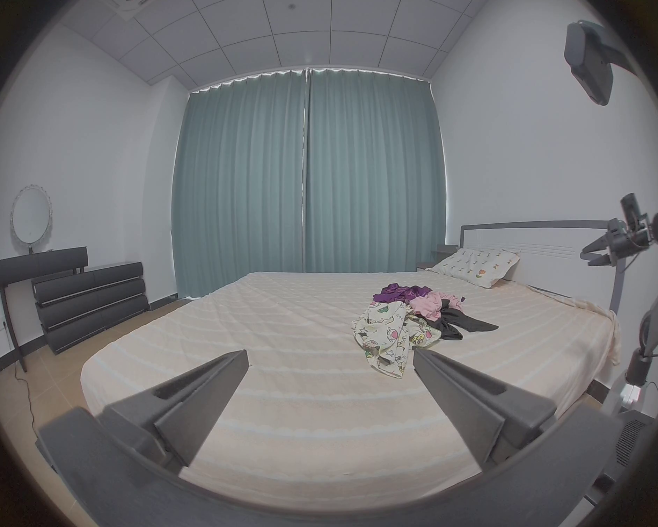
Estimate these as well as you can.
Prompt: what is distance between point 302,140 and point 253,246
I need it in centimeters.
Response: The distance is about 127.4 centimeters.

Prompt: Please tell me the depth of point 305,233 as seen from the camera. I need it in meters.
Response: Maybe 1.845 meters.

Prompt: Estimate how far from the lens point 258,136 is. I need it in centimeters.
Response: The camera is 170.1 centimeters from point 258,136.

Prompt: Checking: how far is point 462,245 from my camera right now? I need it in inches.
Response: 60.6 inches or so.

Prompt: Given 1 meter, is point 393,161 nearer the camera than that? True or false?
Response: False

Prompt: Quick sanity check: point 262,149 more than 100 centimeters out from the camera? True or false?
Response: True

